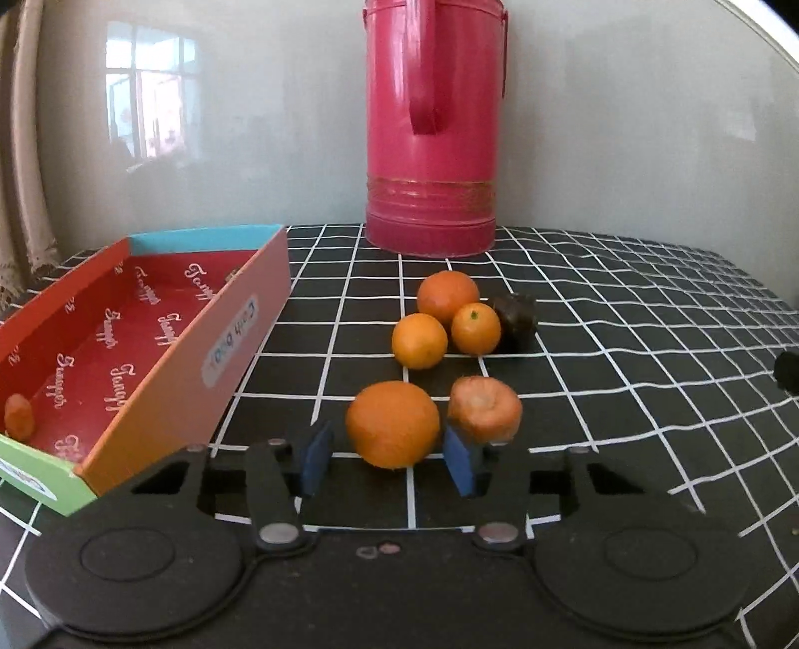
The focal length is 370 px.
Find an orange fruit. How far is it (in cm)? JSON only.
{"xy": [392, 422], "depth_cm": 14.1}
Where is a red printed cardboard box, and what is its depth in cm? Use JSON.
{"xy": [129, 357], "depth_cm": 21.4}
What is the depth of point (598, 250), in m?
0.42
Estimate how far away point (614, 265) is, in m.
0.38
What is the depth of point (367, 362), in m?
0.22
